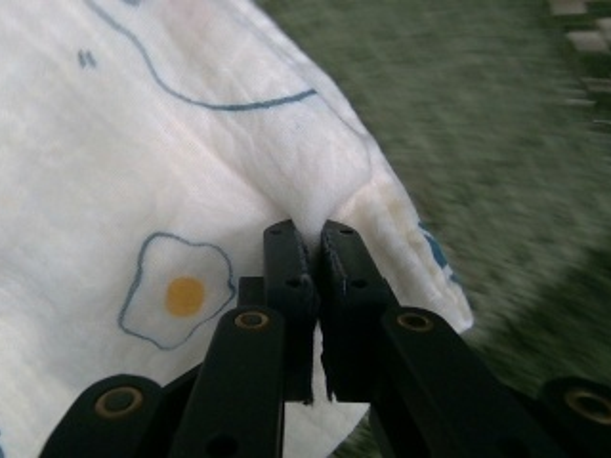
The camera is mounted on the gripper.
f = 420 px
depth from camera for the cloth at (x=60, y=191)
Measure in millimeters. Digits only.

97

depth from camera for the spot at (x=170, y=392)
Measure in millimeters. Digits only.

63

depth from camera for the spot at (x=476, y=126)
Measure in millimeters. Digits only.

134

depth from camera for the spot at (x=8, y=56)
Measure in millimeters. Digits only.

90

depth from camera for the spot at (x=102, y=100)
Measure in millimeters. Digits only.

95

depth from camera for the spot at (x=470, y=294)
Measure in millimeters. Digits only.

143

